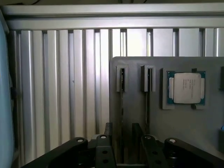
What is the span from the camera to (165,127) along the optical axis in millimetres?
203

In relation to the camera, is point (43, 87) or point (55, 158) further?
point (43, 87)

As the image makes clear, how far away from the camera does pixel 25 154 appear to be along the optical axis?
21.6cm

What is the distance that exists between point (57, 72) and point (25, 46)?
0.208 ft

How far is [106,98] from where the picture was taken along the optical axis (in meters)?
0.213

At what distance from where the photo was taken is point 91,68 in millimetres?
213

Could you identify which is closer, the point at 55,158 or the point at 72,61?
the point at 55,158

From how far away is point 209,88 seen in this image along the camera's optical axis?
20.1 cm

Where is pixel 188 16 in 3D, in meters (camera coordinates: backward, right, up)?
(-0.208, 0.117, 0.105)

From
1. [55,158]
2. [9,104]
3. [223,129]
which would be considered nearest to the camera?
[55,158]

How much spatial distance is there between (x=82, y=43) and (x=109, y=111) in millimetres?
113

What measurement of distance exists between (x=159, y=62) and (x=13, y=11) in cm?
23.4

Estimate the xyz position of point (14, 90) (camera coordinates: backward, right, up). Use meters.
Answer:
(-0.200, -0.143, -0.008)

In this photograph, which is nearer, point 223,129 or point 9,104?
point 9,104

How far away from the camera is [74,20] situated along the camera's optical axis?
21.0 cm

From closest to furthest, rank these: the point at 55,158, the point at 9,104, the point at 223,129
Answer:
1. the point at 55,158
2. the point at 9,104
3. the point at 223,129

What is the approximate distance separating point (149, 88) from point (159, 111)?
0.150ft

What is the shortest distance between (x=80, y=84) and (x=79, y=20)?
98 mm

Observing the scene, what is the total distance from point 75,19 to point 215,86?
233 mm

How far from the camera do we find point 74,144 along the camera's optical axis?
95mm

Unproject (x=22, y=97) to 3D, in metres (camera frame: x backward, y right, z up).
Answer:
(-0.214, -0.140, -0.019)

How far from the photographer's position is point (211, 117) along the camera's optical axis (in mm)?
202

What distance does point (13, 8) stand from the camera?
207mm
